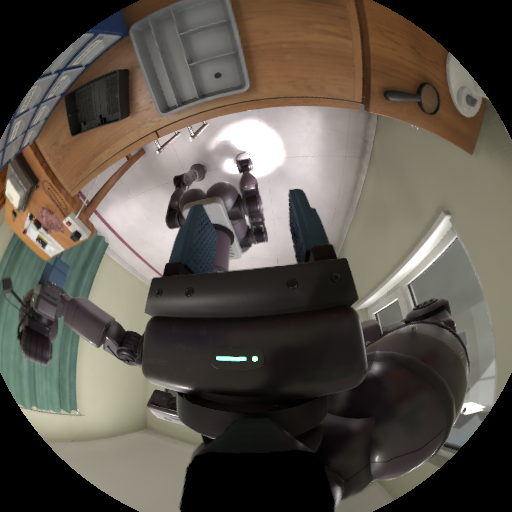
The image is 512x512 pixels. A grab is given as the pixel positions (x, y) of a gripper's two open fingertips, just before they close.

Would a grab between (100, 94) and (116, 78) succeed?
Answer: No

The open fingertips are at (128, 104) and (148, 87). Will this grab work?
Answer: No

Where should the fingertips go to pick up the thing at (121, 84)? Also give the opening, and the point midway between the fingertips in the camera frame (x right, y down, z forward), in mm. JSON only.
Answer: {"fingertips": [[115, 83], [138, 89]], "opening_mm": 60, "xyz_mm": [-229, -300, 120]}

